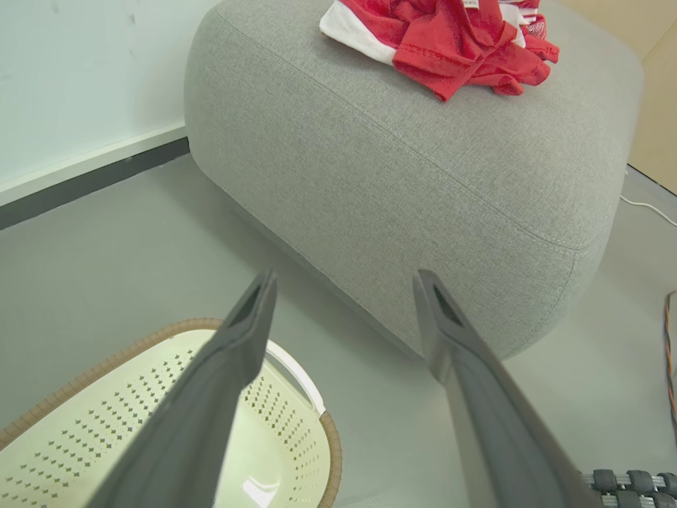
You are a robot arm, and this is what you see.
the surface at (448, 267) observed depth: 13 inches
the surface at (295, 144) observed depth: 15 inches
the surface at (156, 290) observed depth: 20 inches
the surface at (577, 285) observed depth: 13 inches
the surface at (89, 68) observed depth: 18 inches
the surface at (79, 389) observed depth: 11 inches
